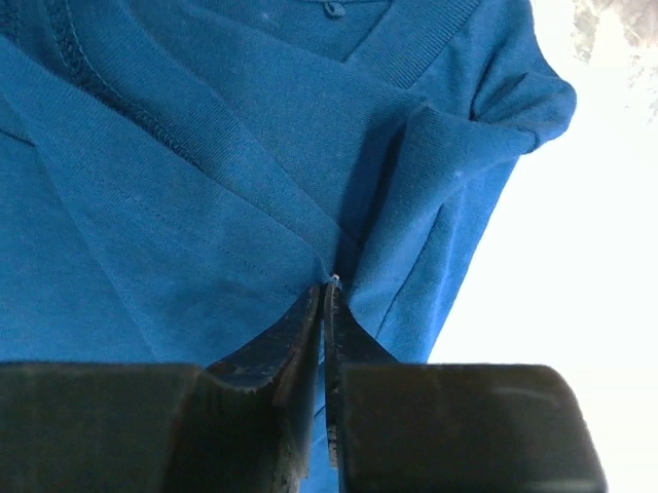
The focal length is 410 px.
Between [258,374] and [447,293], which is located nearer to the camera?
[258,374]

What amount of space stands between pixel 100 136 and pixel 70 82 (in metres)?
0.014

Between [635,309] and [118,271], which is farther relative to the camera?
[635,309]

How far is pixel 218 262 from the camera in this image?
135 mm

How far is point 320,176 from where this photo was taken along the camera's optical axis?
0.139 metres

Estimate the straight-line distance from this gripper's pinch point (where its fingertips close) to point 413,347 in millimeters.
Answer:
47

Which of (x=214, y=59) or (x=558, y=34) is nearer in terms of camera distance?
(x=214, y=59)

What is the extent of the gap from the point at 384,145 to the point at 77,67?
9.0cm

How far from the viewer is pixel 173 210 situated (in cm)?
12.2

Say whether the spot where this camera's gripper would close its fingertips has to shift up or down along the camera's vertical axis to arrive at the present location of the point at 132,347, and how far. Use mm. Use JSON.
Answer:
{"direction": "down", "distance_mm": 19}

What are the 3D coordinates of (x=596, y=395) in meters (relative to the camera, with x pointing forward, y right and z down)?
(0.280, 0.182, 0.106)

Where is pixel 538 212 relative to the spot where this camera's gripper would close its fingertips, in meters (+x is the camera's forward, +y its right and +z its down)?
(0.037, 0.098, -0.033)

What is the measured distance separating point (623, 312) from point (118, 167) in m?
0.278

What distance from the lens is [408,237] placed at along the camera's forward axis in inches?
5.37

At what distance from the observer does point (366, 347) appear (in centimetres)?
8.8

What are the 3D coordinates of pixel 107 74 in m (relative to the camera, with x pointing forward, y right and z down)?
(0.103, -0.059, -0.044)

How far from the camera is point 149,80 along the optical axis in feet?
0.350

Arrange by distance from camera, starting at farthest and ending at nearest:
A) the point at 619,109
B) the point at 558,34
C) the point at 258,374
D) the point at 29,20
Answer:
the point at 619,109 > the point at 558,34 > the point at 29,20 > the point at 258,374

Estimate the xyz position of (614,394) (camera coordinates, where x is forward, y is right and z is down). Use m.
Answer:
(0.288, 0.199, 0.108)

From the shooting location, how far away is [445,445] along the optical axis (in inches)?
1.18

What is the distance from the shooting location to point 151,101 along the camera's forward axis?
4.31 inches

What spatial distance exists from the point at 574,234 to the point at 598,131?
0.051m

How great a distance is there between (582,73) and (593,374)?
20.0cm

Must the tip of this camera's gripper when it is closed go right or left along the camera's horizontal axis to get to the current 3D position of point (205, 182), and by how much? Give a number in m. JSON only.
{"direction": "left", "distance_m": 0.035}

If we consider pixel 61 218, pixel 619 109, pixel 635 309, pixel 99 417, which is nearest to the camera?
pixel 99 417

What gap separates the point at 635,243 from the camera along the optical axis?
0.219 meters

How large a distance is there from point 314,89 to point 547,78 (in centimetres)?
8.0
